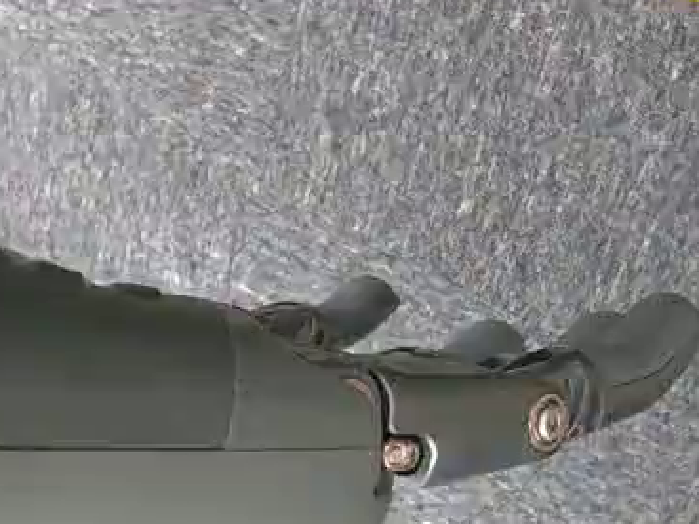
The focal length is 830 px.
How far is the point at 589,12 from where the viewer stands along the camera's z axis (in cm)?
54.8

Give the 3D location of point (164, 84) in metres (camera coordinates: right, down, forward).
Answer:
(-0.171, -0.168, 0.802)

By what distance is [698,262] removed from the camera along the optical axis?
0.557 m

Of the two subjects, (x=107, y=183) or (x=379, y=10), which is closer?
(x=379, y=10)

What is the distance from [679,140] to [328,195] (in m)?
0.309

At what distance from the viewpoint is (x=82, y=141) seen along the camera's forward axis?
0.892 metres

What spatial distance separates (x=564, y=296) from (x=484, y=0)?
233 mm

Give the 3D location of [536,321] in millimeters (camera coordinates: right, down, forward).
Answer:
(150, 47, 648)

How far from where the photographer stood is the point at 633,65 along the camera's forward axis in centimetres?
54.1

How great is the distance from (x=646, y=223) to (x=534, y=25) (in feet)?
0.542

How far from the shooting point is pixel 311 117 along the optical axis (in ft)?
2.344

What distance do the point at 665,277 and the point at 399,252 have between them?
0.227 meters

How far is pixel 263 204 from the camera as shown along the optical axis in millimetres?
774

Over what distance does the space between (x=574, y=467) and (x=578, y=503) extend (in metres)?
0.034

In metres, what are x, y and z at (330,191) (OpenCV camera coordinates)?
(-0.014, -0.062, 0.726)

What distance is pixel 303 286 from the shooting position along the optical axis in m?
0.777

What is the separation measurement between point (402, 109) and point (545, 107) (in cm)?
12.4

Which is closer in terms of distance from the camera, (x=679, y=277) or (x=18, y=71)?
(x=679, y=277)

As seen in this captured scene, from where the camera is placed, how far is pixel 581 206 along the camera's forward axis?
23.42 inches

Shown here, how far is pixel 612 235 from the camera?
58.7cm
